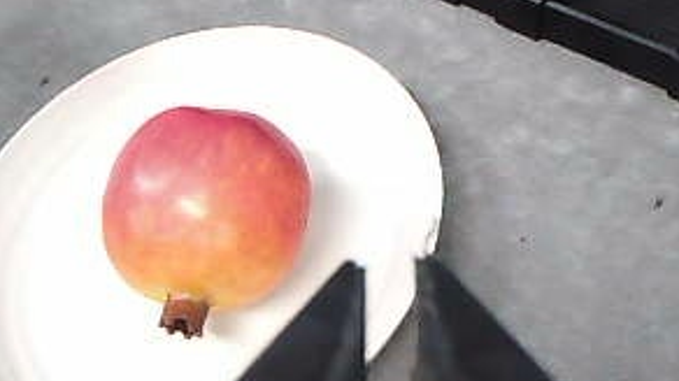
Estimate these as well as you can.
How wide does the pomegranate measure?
78 mm
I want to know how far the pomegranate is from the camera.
That's 373 mm.
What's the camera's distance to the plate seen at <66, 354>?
Approximately 411 mm.
